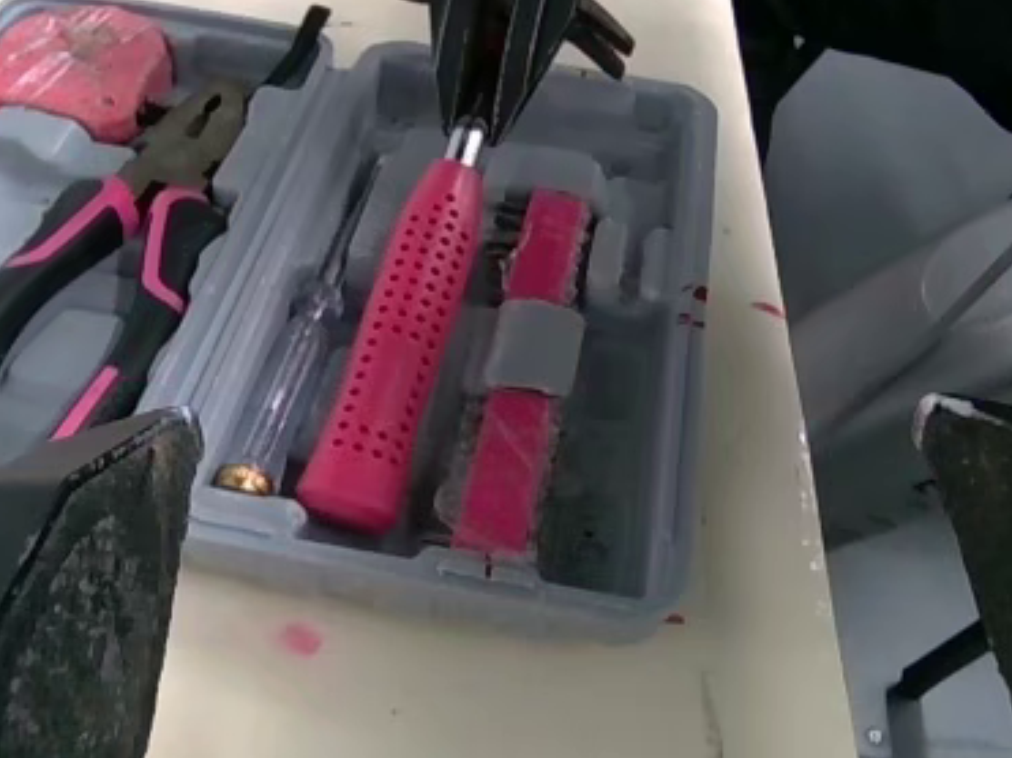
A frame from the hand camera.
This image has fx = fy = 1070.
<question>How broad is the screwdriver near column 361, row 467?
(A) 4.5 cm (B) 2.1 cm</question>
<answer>B</answer>
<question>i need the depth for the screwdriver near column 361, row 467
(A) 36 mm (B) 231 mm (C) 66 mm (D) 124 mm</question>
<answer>B</answer>
